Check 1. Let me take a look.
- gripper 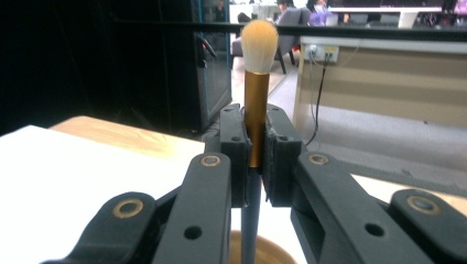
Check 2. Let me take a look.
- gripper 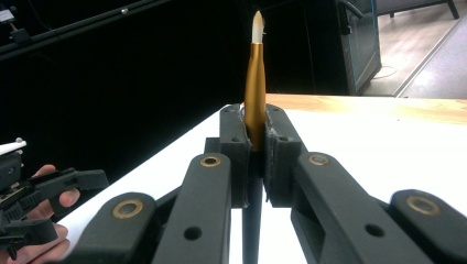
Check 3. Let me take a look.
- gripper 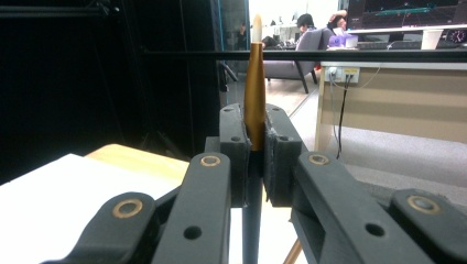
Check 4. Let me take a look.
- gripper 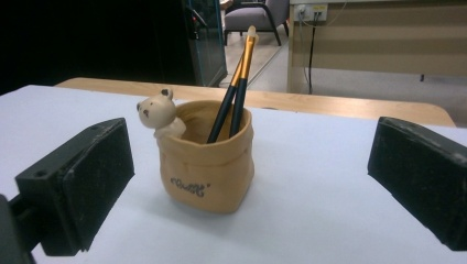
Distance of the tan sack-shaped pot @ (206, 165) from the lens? 17.7 cm.
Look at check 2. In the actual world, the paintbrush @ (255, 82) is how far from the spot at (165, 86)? 119.2 cm.
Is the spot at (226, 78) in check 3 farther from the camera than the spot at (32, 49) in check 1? Yes.
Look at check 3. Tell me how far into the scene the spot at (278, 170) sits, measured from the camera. 8.6 cm.
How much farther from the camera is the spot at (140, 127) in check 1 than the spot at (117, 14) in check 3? 30.0 cm.
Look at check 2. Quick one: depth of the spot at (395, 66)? 194.9 cm.
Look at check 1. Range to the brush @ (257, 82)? 9.5 cm.
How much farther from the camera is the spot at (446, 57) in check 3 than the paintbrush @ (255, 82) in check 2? 64.9 cm.
